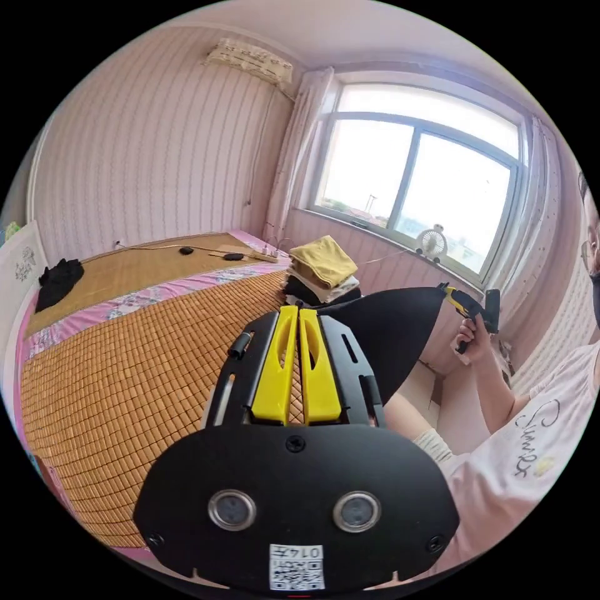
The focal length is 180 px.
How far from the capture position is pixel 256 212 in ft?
6.276

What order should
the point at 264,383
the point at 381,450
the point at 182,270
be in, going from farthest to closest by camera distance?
the point at 182,270, the point at 264,383, the point at 381,450

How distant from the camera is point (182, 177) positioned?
1.127m

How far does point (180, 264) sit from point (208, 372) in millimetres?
970

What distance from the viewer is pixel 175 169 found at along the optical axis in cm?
103.0

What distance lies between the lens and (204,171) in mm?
1238

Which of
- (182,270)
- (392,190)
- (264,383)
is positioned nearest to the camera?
(264,383)

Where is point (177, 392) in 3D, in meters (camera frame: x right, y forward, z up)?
(-0.377, 0.419, -0.260)

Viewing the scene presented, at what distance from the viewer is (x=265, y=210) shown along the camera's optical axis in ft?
6.512

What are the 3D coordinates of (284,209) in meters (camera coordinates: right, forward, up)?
(-0.192, 1.811, 1.103)

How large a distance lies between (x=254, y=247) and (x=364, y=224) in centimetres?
114.8

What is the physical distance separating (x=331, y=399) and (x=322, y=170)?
7.769 ft

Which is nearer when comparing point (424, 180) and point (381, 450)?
point (381, 450)

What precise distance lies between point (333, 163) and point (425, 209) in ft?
3.935

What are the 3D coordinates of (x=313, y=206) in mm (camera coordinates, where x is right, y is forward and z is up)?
(144, 1957, 1227)

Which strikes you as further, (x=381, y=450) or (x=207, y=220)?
(x=207, y=220)

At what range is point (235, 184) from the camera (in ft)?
5.057

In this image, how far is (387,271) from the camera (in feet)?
5.155

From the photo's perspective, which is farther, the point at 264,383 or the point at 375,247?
the point at 375,247

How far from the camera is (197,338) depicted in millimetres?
613

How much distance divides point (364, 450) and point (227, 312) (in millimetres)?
823

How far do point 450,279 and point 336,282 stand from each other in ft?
3.899

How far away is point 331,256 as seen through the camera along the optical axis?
0.786 m
